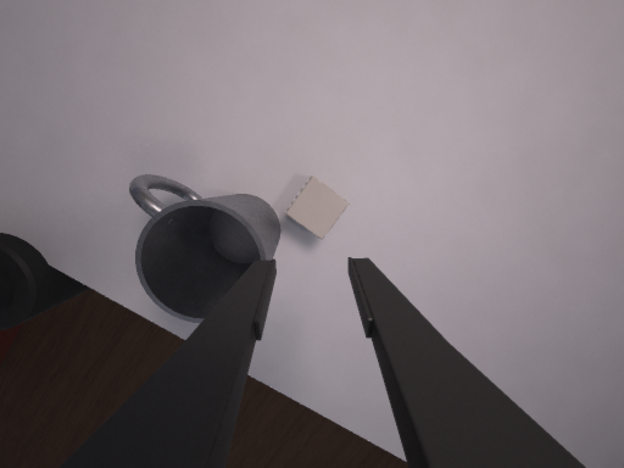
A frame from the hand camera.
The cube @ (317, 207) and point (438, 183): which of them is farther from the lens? Point (438, 183)
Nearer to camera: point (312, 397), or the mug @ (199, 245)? The mug @ (199, 245)
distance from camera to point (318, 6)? 8.6 in
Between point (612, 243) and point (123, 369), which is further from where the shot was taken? Point (123, 369)
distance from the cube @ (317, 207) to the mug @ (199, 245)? 4.1 in
